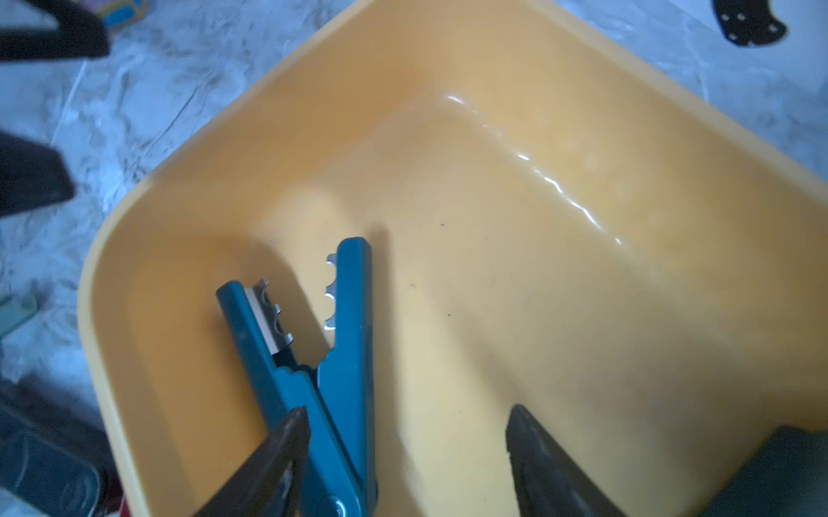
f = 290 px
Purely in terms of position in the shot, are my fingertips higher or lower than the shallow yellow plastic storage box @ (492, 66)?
Lower

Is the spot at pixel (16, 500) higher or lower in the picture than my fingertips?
Lower

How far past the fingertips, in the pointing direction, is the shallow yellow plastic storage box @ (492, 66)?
0.129 metres

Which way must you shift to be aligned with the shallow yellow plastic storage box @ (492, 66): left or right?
Right

